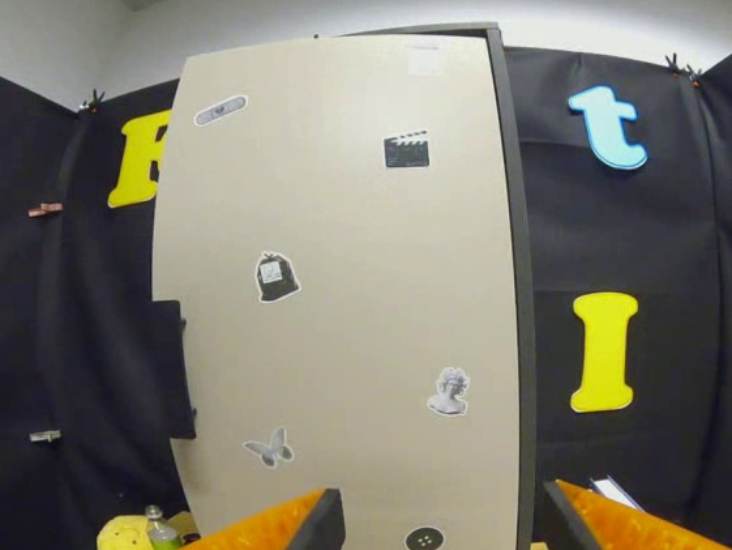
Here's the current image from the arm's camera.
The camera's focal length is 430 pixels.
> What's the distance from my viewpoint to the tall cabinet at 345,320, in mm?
379
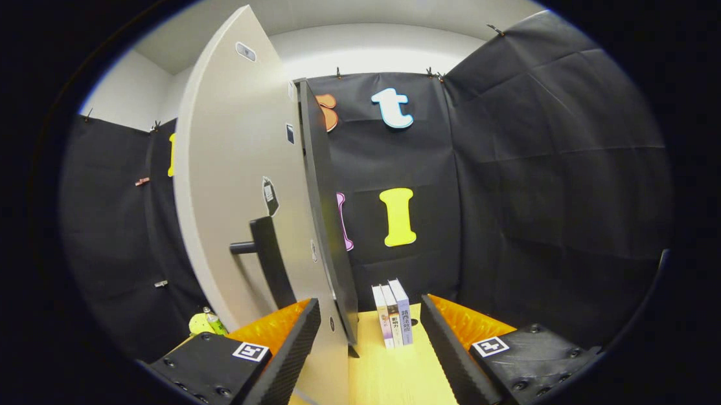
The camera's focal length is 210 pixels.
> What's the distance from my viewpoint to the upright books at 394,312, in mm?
536
